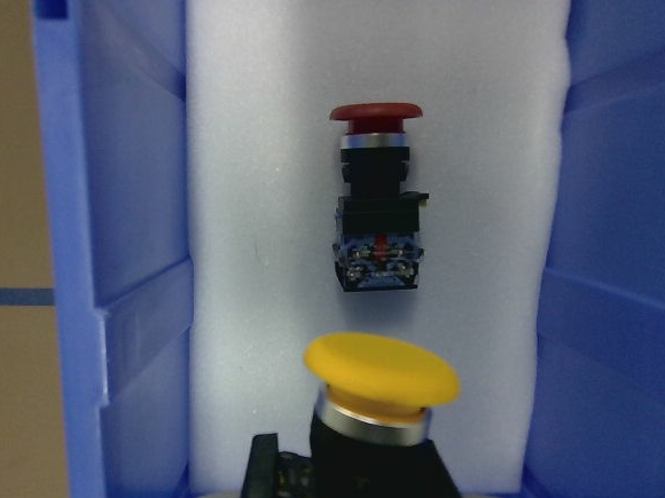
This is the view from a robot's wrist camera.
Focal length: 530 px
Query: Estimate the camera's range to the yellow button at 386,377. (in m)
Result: 0.152 meters
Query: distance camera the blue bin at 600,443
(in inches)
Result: 8.5 inches
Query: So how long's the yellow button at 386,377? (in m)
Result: 0.043 meters
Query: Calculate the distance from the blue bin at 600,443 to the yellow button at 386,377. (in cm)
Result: 12.3 centimeters
